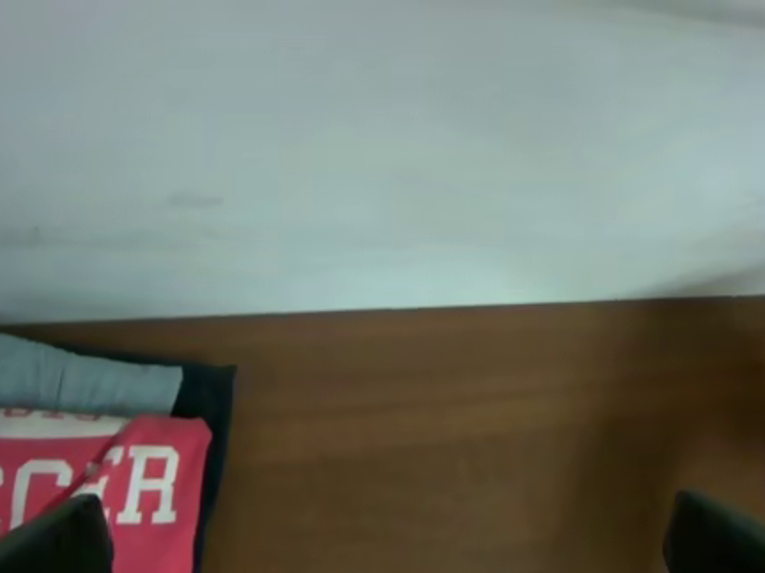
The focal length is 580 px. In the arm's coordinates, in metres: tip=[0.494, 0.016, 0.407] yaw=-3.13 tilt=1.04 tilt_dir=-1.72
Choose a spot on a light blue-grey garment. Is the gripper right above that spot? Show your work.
Light blue-grey garment: at (7, 372)
Going straight down, the gripper lands: below the image
Gap right in the image ≈ -0.187 m
Gap up in the image ≈ 0.155 m
Image right, in the arm's axes = (cos(yaw), sin(yaw)) = (cos(-3.13), sin(-3.13)) = (-1.000, -0.012)
Image up, in the arm's axes = (-sin(yaw), cos(yaw)) = (0.012, -1.000)
Move = gap right × image right + gap up × image up = -0.187 × (-1.000, -0.012) + 0.155 × (0.012, -1.000) = (0.189, -0.153) m
Target = tip + move = (0.494, 0.016) + (0.189, -0.153) = (0.683, -0.137) m
Distance to move = √(0.189² + (-0.153)²) = 0.243 m
Lined up (within 0.02 m)? 0.243 ≥ 0.02, so no
